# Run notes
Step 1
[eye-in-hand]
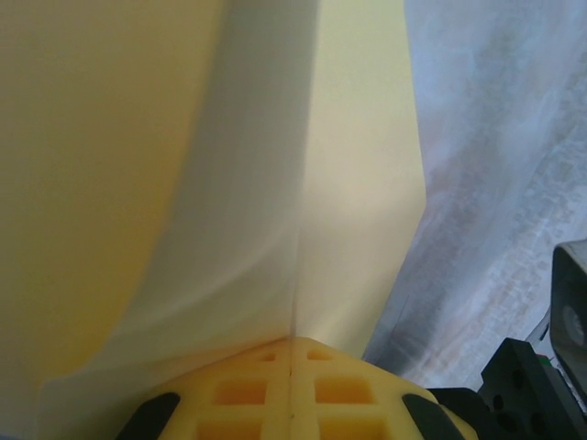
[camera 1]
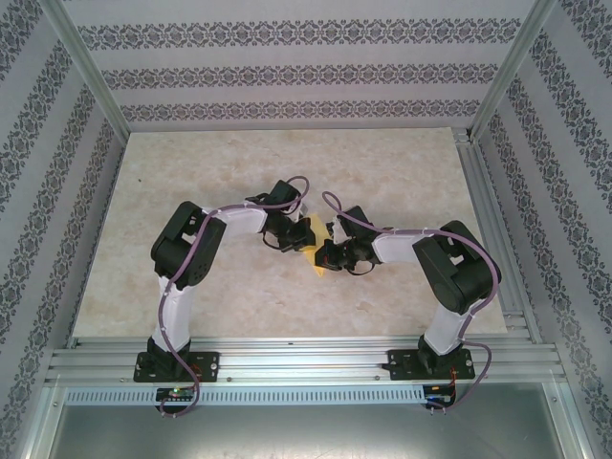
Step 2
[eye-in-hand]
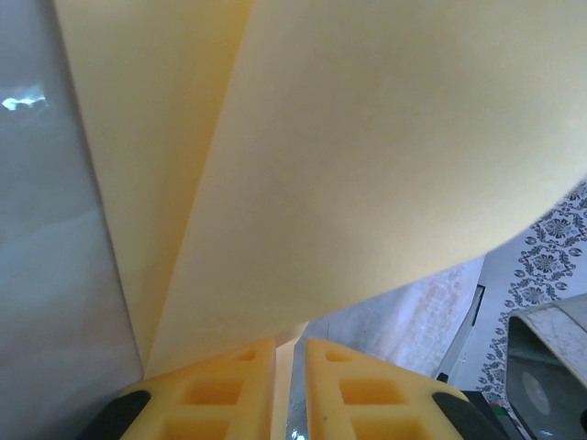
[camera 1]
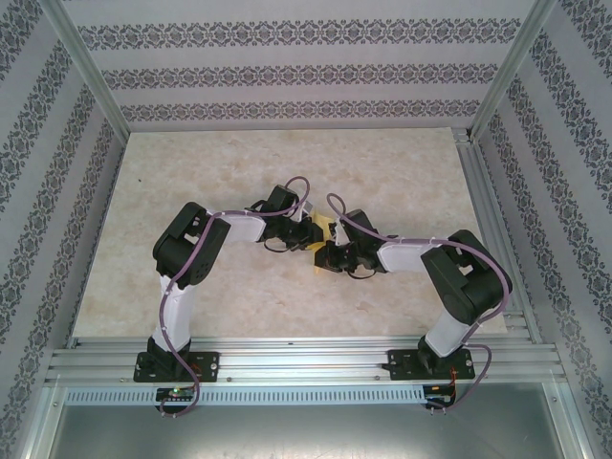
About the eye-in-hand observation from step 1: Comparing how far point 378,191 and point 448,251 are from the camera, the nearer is point 378,191.
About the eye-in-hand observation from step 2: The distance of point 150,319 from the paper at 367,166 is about 2 inches.
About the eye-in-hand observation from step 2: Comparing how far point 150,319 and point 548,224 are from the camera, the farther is point 548,224.
